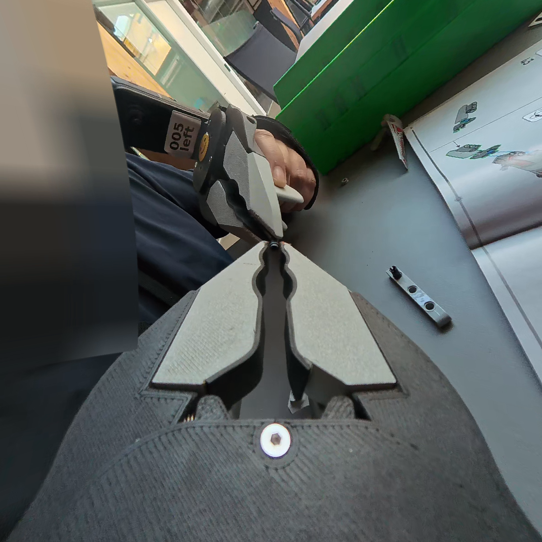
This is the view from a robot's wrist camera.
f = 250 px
**Question:** If you measured straight from the open instruction booklet located at <509, 170> to the green box located at <396, 67> with a ruler, what would you get, in cm?
**Answer:** 19.4

**Question:** Which is at a greater distance from the camera, the surface at <119, 21> or the open instruction booklet located at <509, 170>?
**Answer:** surface at <119, 21>

**Question:** Would you say the grey beam located at <418, 296> or the surface at <303, 334> is farther from the camera?
**Answer:** grey beam located at <418, 296>

**Question:** The green box located at <396, 67> or the grey table located at <380, 228>: which one is nearer the camera?
**Answer:** grey table

**Question:** Report the point-to-point distance between the grey table located at <380, 228> and the grey beam located at <418, 296>. Give it in cm.
**Answer:** 8.4

**Question:** Do you think the surface at <269, 146> or the surface at <317, 230> is closer to the camera?
**Answer:** surface at <269, 146>

